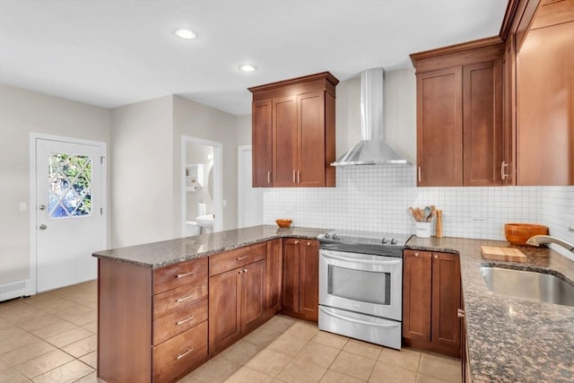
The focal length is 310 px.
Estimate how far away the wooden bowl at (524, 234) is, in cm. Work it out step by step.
Endpoints: (504, 233), (549, 234)
True size: about 37.1 cm
Apparent size = sqrt((549 - 504)^2 + (234 - 233)^2) = 45 px
Distance from the camera = focal length * true size / apparent size = 310 * 37.1 / 45 = 255.6 cm
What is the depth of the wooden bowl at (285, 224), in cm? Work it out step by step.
Endpoints: (275, 222), (292, 222)
True size: about 21.4 cm
Apparent size = 292 - 275 = 17 px
Distance from the camera = focal length * true size / apparent size = 310 * 21.4 / 17 = 390.2 cm
